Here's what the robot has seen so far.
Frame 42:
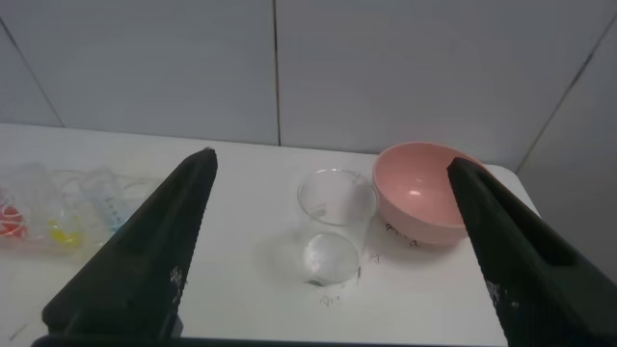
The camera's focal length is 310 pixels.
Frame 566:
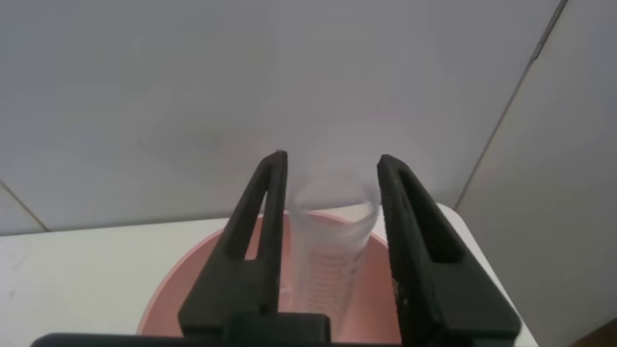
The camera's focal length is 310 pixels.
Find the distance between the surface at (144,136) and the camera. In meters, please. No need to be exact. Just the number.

0.23

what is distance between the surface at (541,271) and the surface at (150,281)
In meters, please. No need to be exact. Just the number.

0.46

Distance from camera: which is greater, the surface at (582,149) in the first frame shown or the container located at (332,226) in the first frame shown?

surface at (582,149) in the first frame shown

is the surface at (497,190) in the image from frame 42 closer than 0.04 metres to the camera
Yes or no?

No

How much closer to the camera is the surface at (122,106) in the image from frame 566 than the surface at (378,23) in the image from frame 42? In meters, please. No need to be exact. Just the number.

0.18

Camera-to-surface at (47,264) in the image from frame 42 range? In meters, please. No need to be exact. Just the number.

0.35

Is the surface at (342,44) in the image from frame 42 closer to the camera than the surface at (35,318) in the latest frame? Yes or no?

No

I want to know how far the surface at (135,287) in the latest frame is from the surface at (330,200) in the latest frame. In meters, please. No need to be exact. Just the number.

0.18

